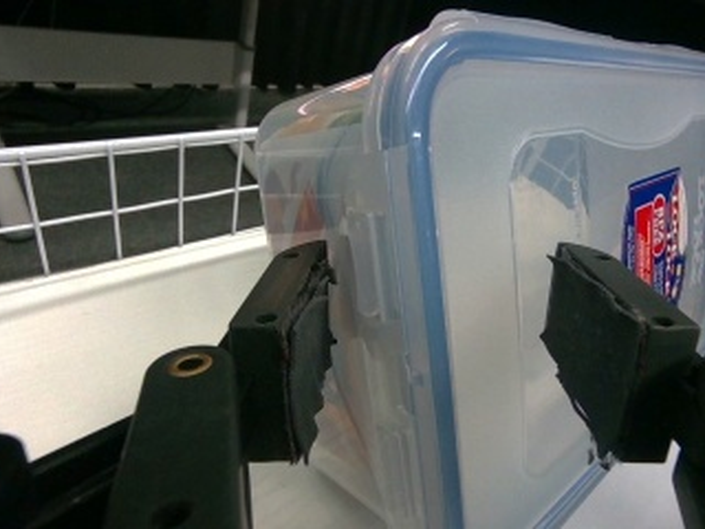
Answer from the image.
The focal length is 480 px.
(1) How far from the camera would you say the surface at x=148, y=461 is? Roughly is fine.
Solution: 6 cm.
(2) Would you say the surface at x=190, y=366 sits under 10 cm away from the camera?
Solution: Yes.
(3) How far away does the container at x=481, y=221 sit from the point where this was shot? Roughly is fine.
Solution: 10 cm.
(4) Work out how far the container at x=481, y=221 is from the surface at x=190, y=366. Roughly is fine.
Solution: 6 cm.
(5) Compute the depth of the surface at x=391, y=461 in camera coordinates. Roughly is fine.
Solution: 11 cm.
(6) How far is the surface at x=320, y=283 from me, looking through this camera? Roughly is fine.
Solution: 9 cm.
